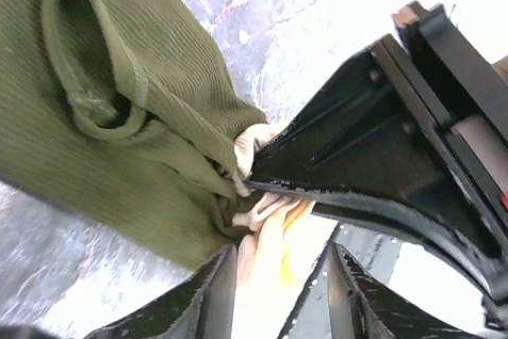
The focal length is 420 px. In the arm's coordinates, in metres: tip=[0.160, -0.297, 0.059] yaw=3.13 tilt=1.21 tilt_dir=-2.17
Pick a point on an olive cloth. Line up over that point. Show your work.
Olive cloth: at (67, 84)
Where the gripper would land: (281, 255)
Gap right in the picture ~ -0.054 m
Gap up in the picture ~ 0.056 m
Picture right, in the arm's axes = (cos(yaw), sin(yaw)) = (cos(3.13), sin(3.13)) = (-1.000, 0.012)
Picture up, in the arm's axes = (-sin(yaw), cos(yaw)) = (-0.012, -1.000)
Move = gap right * picture right + gap up * picture up = -0.054 * (-1.000, 0.012) + 0.056 * (-0.012, -1.000) = (0.053, -0.057) m
New position = tip + move = (0.160, -0.297) + (0.053, -0.057) = (0.213, -0.354) m
Distance to move = sqrt(0.053**2 + (-0.057)**2) = 0.078 m
Lined up already (within 0.02 m)? 0.078 >= 0.02, so no
